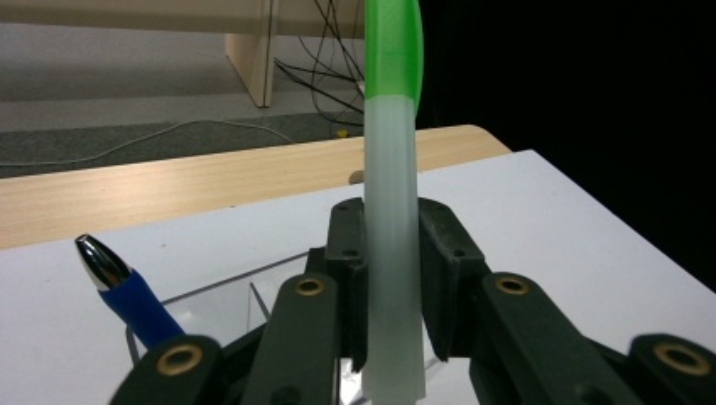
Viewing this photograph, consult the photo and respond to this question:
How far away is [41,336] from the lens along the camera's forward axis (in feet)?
0.658

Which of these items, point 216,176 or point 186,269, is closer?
point 186,269

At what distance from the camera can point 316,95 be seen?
1.878m

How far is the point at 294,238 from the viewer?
29.2 cm

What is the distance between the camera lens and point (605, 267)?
1.148 ft

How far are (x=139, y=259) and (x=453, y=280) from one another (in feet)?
0.798

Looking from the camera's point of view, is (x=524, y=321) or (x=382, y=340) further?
(x=382, y=340)

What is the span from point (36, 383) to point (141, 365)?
0.648 feet

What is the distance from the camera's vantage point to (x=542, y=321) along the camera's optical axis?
0.059 meters

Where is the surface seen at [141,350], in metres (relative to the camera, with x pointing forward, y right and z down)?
(0.207, -0.123, 0.084)

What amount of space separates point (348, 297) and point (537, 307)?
35 mm

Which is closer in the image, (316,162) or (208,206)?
(208,206)

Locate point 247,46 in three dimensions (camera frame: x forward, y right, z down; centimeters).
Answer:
(163.6, -49.5, -70.1)

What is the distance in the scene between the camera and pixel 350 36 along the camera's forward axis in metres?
1.538

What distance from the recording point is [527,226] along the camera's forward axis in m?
0.369

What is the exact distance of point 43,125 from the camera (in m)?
1.265

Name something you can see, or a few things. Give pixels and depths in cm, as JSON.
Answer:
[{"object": "green cap", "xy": [392, 51], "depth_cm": 9.8}]

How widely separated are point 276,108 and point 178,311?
1582 millimetres
